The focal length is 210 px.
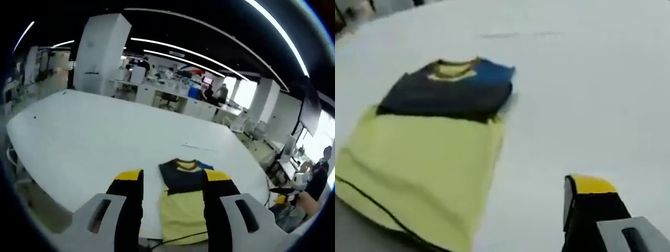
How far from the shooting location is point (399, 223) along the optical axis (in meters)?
0.272

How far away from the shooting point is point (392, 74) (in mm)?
611

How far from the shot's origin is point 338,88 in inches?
25.43

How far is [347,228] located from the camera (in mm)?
267

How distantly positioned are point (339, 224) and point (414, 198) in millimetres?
159

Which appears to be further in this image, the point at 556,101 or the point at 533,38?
the point at 533,38

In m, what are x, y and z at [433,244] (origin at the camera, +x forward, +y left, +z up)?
(0.245, 0.077, -0.161)

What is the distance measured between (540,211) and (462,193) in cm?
11.1

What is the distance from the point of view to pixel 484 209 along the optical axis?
0.276m

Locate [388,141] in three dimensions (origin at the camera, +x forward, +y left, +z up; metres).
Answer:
(0.396, 0.230, -0.038)

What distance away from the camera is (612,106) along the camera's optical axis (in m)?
0.346

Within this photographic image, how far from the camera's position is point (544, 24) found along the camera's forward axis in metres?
0.609

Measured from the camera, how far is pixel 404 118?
17.22 inches

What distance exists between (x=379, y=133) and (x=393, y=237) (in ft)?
0.802

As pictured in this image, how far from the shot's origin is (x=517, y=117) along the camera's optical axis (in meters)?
0.383

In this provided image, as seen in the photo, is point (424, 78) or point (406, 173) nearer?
point (406, 173)

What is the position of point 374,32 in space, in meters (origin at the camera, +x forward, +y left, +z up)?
(1.095, 0.797, 0.583)

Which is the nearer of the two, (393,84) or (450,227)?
(450,227)

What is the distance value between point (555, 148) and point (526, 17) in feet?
1.749

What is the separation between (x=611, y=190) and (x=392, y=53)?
34.65 inches

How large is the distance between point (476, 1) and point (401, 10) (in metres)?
2.457

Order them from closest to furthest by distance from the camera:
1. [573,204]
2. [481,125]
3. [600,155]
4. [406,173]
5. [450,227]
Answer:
[573,204] → [450,227] → [600,155] → [406,173] → [481,125]

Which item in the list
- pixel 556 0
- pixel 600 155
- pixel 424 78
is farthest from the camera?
pixel 556 0
